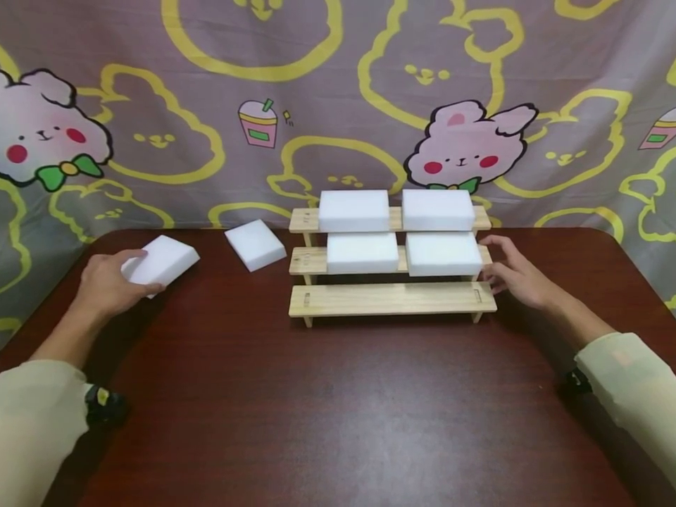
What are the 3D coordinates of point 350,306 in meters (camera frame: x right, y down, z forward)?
(0.019, 0.086, 0.483)

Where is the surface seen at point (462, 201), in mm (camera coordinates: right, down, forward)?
(185, -85, 474)

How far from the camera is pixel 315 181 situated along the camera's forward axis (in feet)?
1.849

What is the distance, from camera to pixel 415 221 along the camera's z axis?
48.2 centimetres

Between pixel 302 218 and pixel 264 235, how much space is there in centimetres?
14.4

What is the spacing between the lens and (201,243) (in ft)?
2.138

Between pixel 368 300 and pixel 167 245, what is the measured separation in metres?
0.338

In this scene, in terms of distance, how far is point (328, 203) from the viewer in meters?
0.488

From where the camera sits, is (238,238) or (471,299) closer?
(471,299)

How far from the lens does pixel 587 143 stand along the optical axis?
0.463 metres

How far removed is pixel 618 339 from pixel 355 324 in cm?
33.4

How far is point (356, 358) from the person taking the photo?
0.473m

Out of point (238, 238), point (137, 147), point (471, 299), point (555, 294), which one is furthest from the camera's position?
point (238, 238)

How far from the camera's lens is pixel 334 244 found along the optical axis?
480 mm

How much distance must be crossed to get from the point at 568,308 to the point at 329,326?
0.330 meters

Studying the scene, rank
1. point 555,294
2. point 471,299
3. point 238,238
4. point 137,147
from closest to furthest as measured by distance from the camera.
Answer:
point 555,294
point 471,299
point 137,147
point 238,238

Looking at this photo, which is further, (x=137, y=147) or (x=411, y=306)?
(x=137, y=147)

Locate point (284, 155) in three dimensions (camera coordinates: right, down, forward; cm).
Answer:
(-8.2, -16.9, 53.4)

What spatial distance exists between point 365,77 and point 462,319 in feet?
1.315

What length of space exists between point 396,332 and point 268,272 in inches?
9.97

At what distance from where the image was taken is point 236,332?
52.5cm

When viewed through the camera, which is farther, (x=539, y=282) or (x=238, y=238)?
(x=238, y=238)

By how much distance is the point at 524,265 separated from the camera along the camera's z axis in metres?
0.437
